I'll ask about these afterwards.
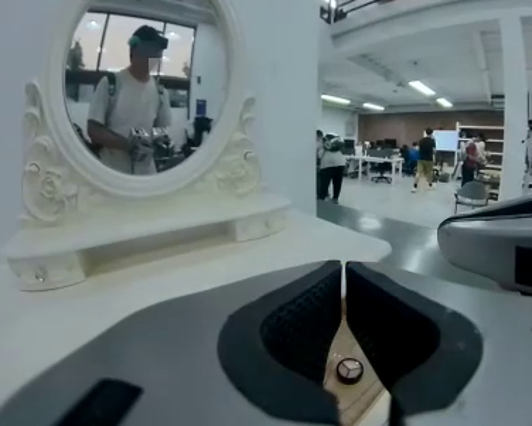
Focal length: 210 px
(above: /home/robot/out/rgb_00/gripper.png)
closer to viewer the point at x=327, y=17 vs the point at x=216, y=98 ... The point at x=216, y=98
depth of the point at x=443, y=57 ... 76.9 inches
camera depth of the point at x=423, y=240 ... 80.5 inches
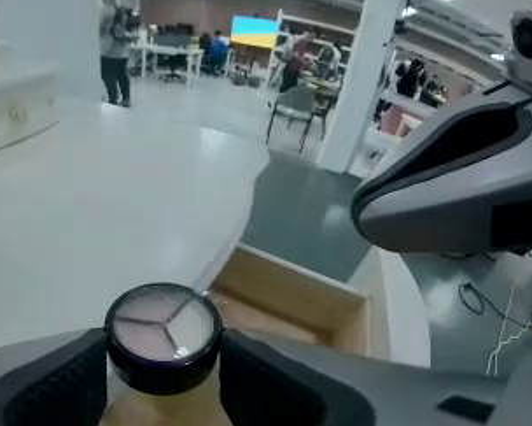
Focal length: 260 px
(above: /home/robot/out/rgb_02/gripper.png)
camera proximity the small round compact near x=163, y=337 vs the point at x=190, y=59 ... The small round compact near x=163, y=337
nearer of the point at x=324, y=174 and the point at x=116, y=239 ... The point at x=116, y=239
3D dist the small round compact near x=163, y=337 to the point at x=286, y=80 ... 167.1 inches
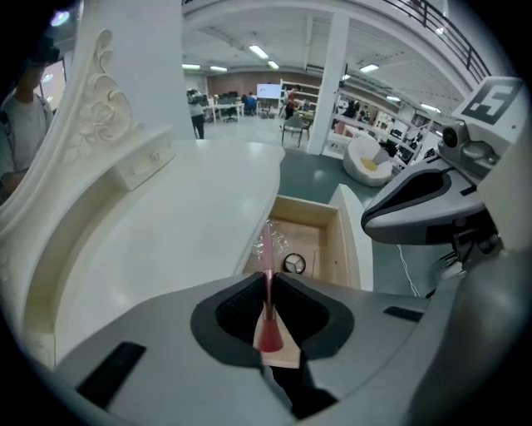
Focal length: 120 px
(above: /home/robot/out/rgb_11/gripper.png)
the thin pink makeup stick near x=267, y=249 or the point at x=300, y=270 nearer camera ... The thin pink makeup stick near x=267, y=249
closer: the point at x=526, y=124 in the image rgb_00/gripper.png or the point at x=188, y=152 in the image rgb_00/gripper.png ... The point at x=188, y=152 in the image rgb_00/gripper.png
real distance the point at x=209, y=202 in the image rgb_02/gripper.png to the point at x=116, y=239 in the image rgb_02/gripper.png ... 3.8 inches
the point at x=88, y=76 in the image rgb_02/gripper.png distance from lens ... 19.0 inches
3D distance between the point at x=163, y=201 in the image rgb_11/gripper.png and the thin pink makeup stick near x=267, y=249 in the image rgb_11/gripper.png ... 8.1 inches
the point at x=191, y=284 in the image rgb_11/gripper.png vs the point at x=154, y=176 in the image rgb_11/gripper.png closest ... The point at x=191, y=284 in the image rgb_11/gripper.png
